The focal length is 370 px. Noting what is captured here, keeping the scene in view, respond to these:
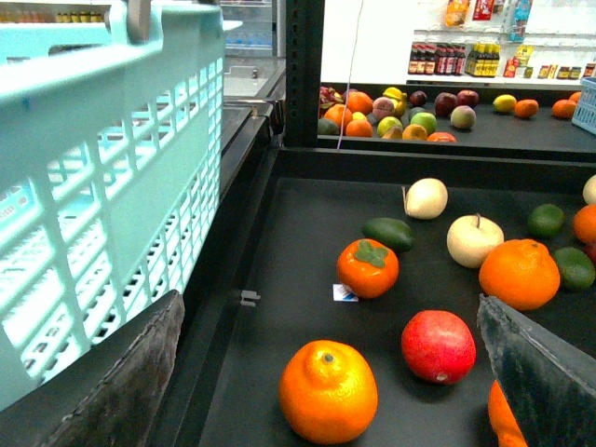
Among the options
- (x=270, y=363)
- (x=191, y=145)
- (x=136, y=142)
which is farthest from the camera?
(x=270, y=363)

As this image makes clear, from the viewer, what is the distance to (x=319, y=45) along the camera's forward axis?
1.06 meters

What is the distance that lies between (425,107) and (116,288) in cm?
154.6

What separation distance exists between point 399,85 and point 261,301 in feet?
4.31

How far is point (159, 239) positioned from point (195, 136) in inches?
4.02

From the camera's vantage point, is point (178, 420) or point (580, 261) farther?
point (580, 261)

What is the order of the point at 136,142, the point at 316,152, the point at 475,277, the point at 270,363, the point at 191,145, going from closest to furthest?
the point at 136,142, the point at 191,145, the point at 270,363, the point at 475,277, the point at 316,152

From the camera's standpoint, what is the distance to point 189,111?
0.30 meters

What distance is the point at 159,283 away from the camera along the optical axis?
27.7 centimetres

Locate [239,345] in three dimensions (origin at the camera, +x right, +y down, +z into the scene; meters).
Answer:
(-0.078, 0.159, 0.501)

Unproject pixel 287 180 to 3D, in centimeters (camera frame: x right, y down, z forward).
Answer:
(-2.4, -11.4, 89.9)

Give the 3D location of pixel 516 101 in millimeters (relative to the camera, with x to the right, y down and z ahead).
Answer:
(851, -491, 1430)

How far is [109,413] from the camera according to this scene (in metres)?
0.07

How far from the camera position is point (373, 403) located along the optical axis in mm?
367

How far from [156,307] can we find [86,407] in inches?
1.10

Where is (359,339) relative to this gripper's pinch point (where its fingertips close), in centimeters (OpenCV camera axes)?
(7.6, 13.1, 40.4)

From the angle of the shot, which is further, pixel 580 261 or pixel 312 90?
pixel 312 90

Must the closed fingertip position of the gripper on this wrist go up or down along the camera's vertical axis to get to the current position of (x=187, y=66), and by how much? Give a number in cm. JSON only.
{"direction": "up", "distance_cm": 13.9}

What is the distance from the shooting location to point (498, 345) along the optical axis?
0.299 feet

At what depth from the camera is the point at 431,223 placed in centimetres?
75.7

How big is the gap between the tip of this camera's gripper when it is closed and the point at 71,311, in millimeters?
123

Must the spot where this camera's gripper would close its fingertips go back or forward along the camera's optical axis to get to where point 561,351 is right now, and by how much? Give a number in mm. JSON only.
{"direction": "back", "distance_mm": 25}

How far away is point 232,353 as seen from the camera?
0.49m

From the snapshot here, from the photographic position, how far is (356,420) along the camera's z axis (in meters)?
0.35

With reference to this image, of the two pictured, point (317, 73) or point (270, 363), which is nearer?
point (270, 363)

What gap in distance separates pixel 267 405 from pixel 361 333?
0.539 feet

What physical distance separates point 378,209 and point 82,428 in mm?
774
